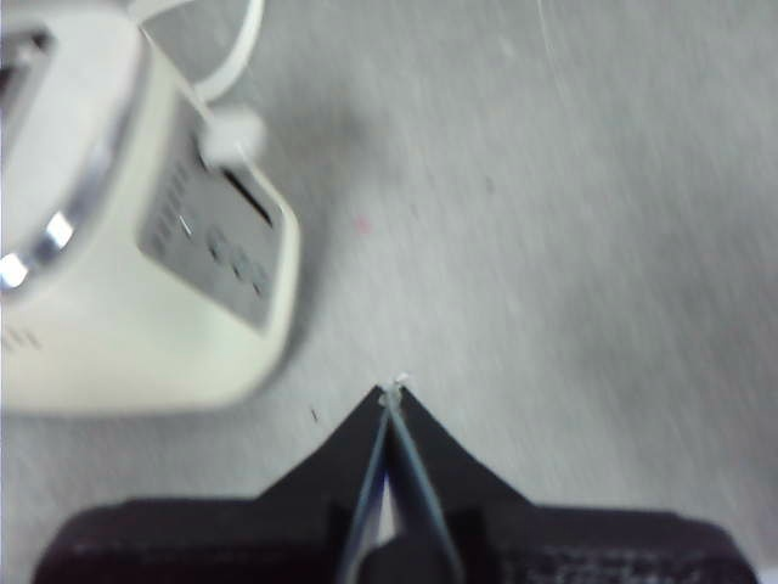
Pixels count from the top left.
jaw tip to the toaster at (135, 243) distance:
14.2 centimetres
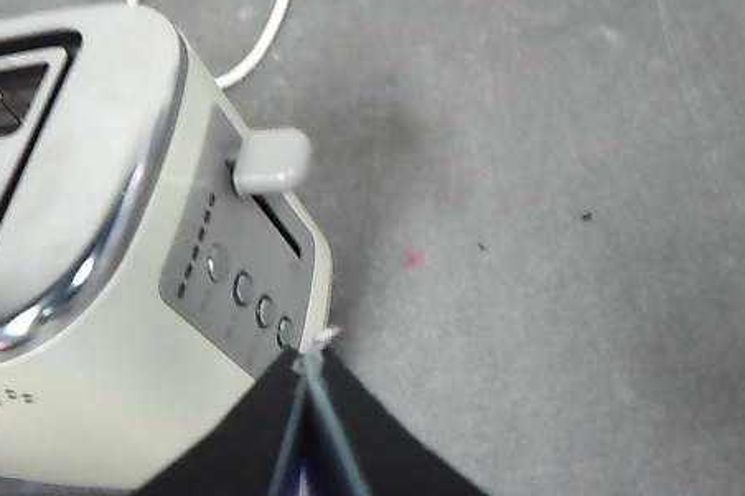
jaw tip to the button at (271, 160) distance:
15.8 centimetres
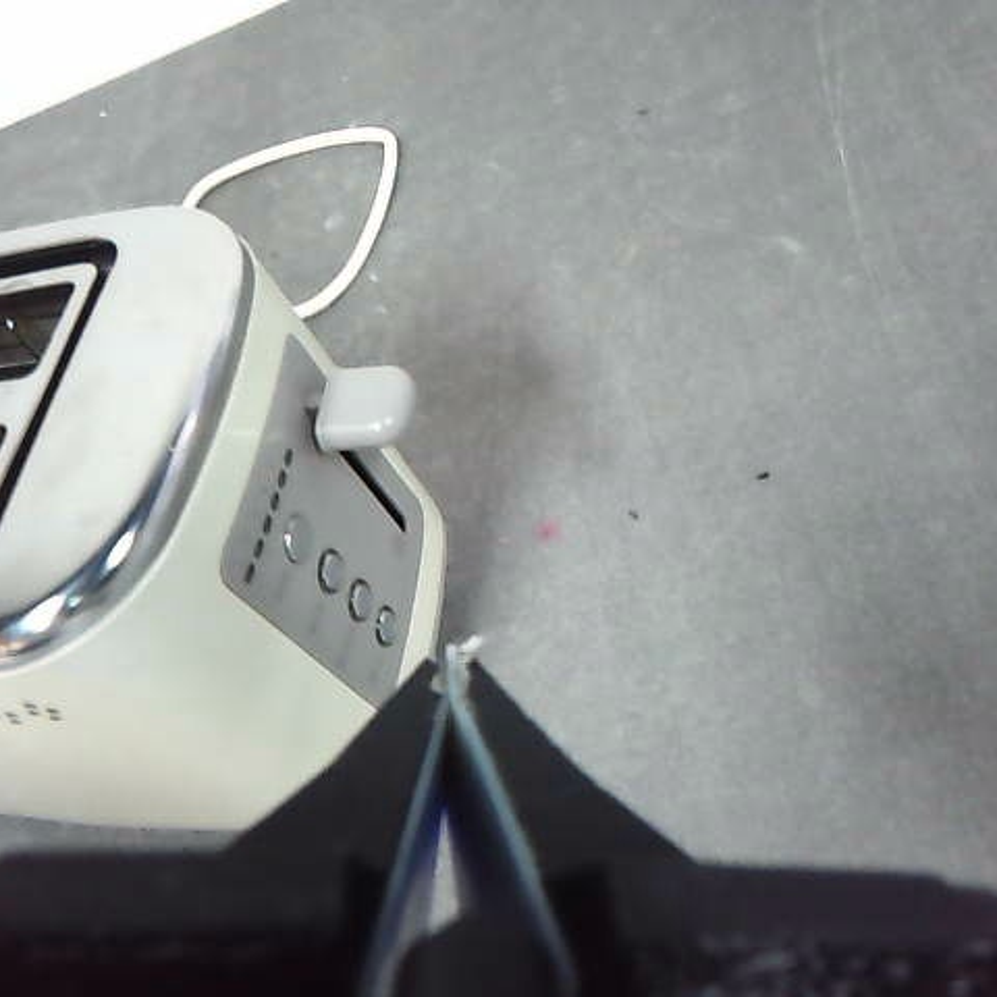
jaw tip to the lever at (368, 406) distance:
15.9 centimetres
